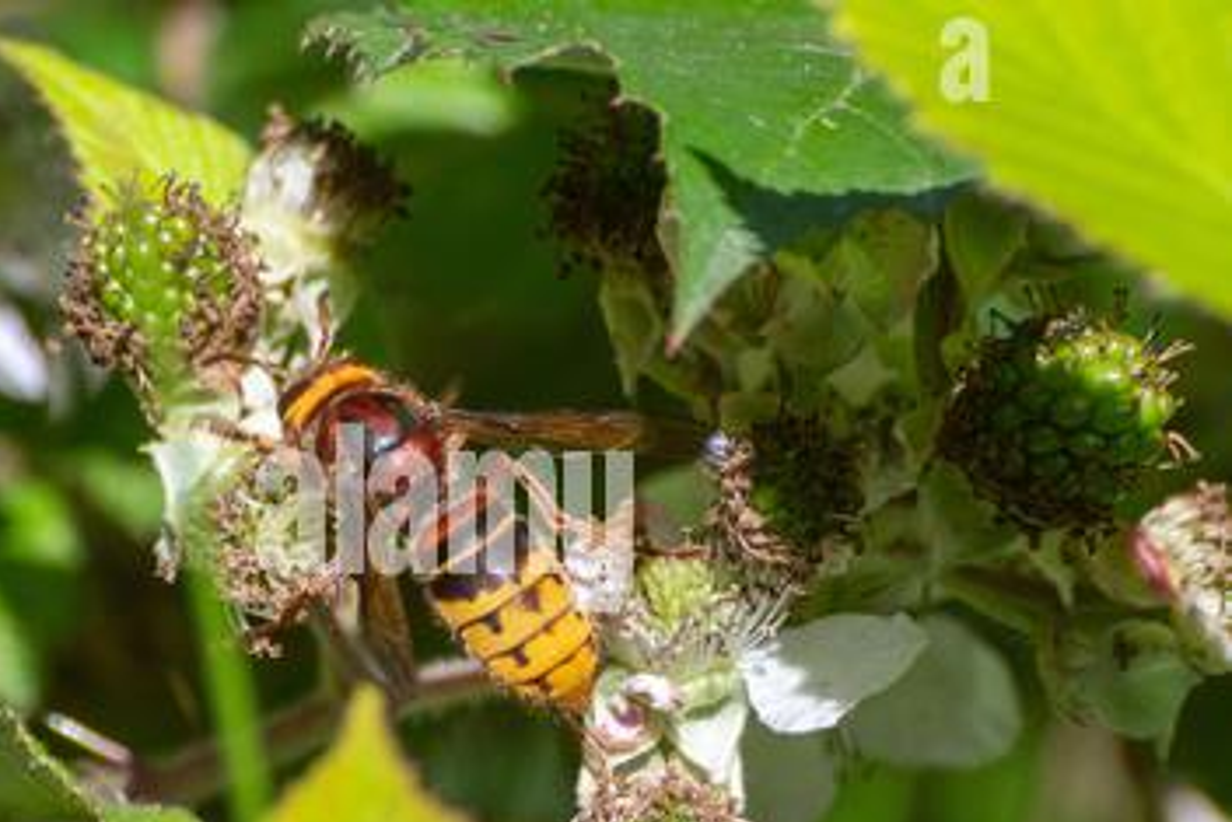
The unripe green blackberry near column 1062, row 421 sits deeper in the scene than the plant stem near column 246, row 785, by 6.2 centimetres.
Ranking the spot at column 1097, row 162 and the spot at column 523, row 652 by depth, the farther comes out as the spot at column 523, row 652.
From the viewpoint of this photo, the white bramble flower near column 736, row 666 is 29.5 centimetres away.
A string stretched from the white bramble flower near column 736, row 666 to the spot at column 960, row 477 would measure 2.1 centimetres.
Relative to the spot at column 960, row 477, the spot at column 502, row 774 is further back by 9.1 centimetres.
The z-distance from the camera to the european hornet is 29.5 centimetres.
The real-world distance between the unripe green blackberry near column 1062, row 421 and the plant stem near column 246, row 785 is approximately 8.5 centimetres.
The Euclidean distance from the spot at column 523, row 652 to the european hornet near column 474, row 522 measures 1.1 centimetres.
